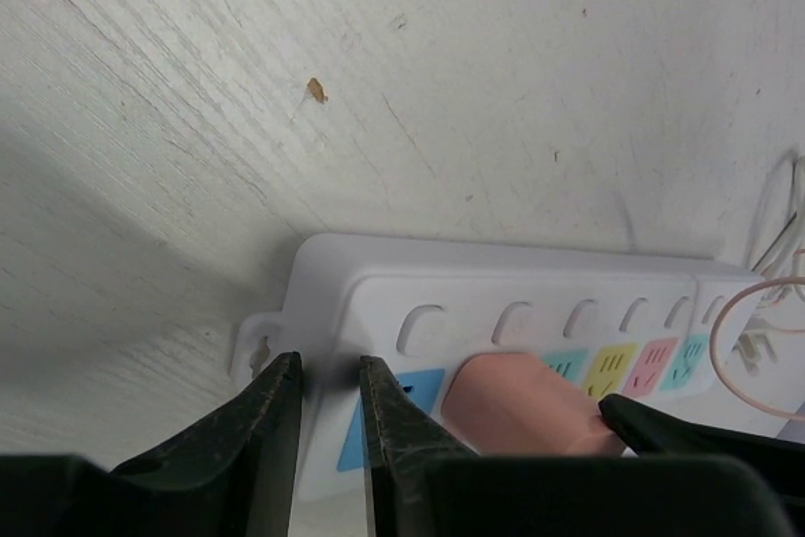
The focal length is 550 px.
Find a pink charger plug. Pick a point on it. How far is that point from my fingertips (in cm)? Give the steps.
Where the fingertips would meet: at (330, 368), depth: about 14.9 cm
Pink charger plug: at (509, 405), depth: about 16.0 cm
Ahead = object depth - fingertip depth = 16.0 - 14.9 = 1.1 cm
Right of the fingertips: about 5.2 cm
Down from the fingertips: about 1.2 cm
Straight-line distance = sqrt(ahead^2 + right^2 + down^2) = sqrt(1.1^2 + 5.2^2 + 1.2^2) = 5.4 cm
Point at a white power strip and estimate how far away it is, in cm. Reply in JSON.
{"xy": [620, 323], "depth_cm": 22.5}
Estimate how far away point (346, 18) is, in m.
0.133
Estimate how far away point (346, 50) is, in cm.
13.7
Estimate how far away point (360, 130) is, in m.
0.150
